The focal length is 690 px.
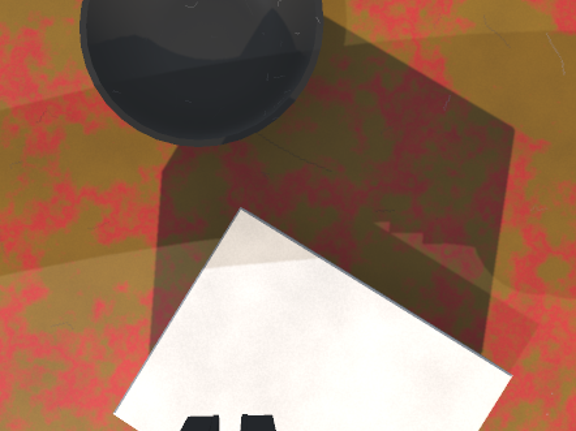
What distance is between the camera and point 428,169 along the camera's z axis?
0.309 m

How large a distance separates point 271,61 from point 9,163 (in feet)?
0.428

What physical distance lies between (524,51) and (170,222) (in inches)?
6.96

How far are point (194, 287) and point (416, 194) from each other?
11.1cm

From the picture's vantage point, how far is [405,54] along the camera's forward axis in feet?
1.026

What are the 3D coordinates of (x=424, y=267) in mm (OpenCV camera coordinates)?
(61, 23, 307)

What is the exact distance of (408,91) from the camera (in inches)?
12.28

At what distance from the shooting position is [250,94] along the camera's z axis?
31.0cm

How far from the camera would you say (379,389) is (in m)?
0.255

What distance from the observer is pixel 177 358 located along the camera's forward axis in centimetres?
26.0

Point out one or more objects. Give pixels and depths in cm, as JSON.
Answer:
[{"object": "box", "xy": [319, 378], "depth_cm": 25.7}, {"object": "bowl", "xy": [201, 29], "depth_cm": 31.4}]

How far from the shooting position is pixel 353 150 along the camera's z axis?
312mm

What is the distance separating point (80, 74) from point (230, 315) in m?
0.141

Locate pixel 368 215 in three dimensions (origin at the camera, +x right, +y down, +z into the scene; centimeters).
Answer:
(3.6, 0.0, 31.0)

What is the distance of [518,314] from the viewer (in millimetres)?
304
